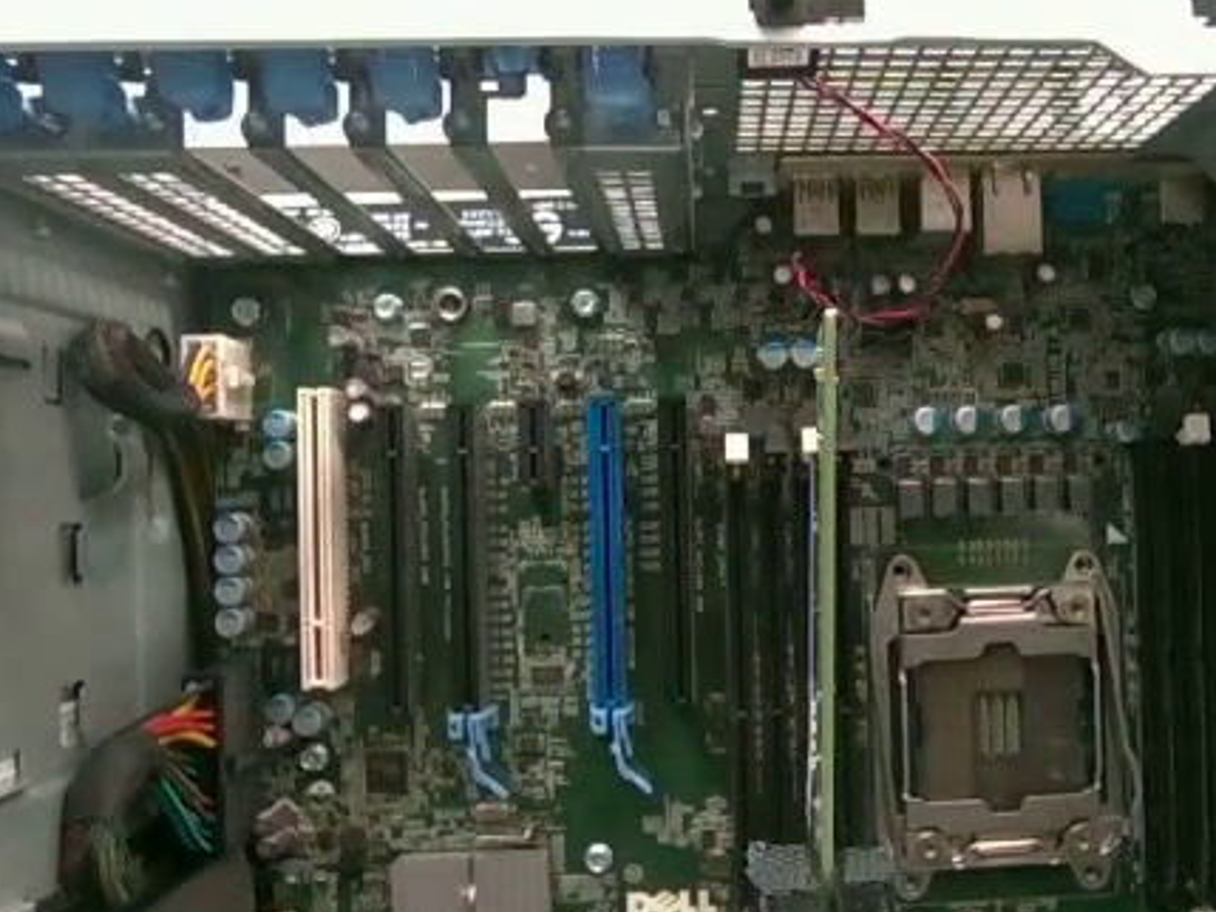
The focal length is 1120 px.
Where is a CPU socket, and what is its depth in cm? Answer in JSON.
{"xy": [1001, 743], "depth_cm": 33.5}
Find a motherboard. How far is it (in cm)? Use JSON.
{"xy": [548, 751], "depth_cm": 33.0}
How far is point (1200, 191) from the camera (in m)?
0.323
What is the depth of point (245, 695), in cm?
31.3
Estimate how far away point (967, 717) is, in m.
0.334
